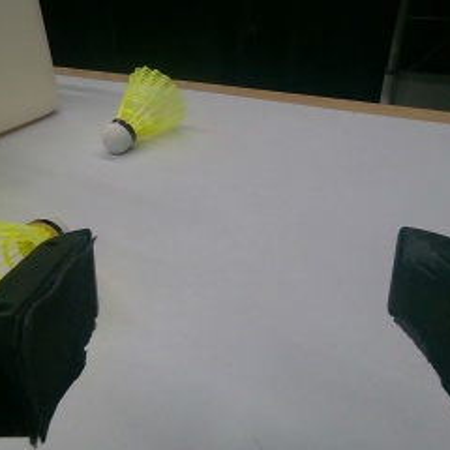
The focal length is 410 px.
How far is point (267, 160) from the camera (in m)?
0.346
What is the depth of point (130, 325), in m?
0.198
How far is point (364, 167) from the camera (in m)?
0.328
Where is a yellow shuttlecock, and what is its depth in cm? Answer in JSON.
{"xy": [150, 115], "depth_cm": 37.5}
